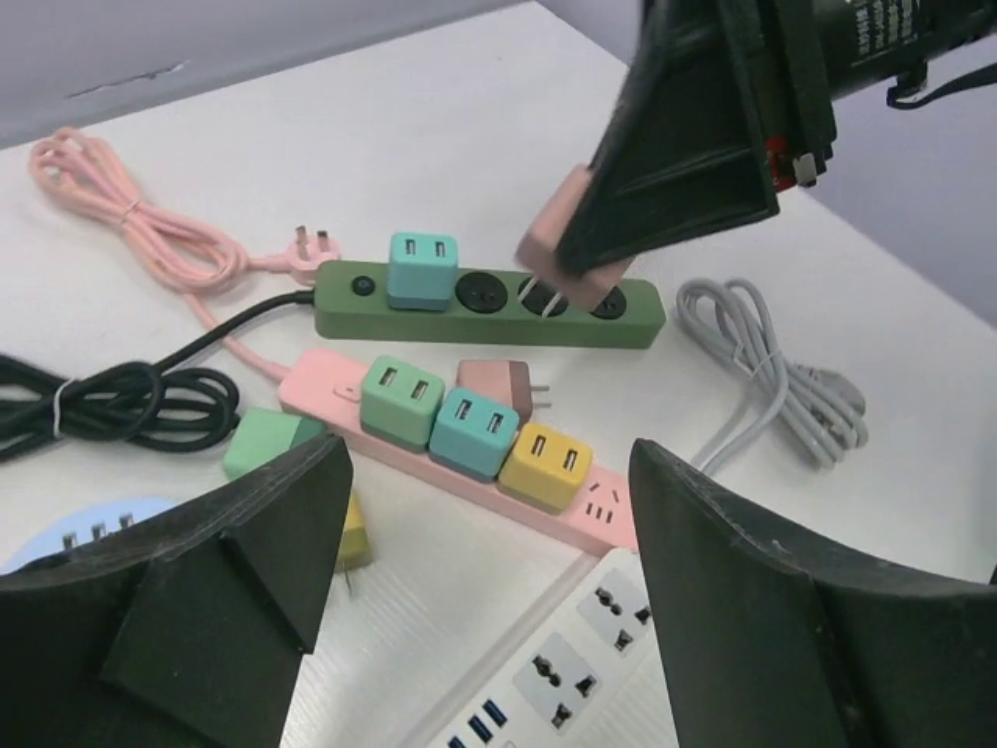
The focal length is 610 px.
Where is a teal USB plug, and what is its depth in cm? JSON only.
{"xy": [475, 427], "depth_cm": 30.9}
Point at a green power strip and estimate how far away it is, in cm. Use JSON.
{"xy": [486, 315], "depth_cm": 41.2}
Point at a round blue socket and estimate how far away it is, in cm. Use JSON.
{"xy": [91, 522], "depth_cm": 28.7}
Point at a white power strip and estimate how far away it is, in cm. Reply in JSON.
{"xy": [586, 669], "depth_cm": 29.9}
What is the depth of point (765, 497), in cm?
41.4
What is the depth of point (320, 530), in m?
0.126
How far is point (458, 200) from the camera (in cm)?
50.9
